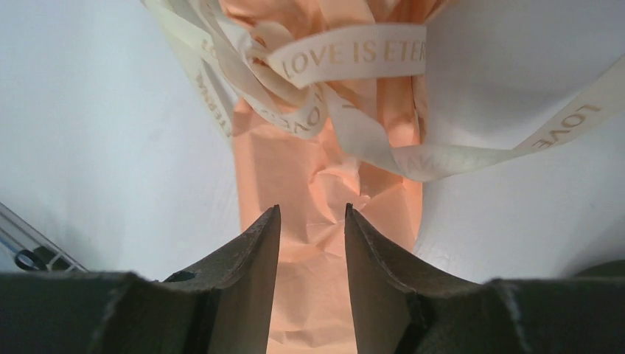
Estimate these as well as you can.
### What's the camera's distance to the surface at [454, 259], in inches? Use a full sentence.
Looking through the camera, the surface at [454, 259] is about 8.7 inches away.

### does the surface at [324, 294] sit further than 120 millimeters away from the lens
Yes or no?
yes

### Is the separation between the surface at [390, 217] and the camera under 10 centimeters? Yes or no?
no

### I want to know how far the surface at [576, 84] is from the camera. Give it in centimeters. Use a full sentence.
Along the camera's viewing axis, the surface at [576, 84] is 17.3 centimeters out.

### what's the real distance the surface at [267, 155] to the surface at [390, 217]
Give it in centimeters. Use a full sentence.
In the real scene, the surface at [267, 155] and the surface at [390, 217] are separated by 8.4 centimeters, point to point.

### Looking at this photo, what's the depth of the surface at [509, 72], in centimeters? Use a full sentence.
The surface at [509, 72] lies at roughly 18.4 centimeters from the camera.

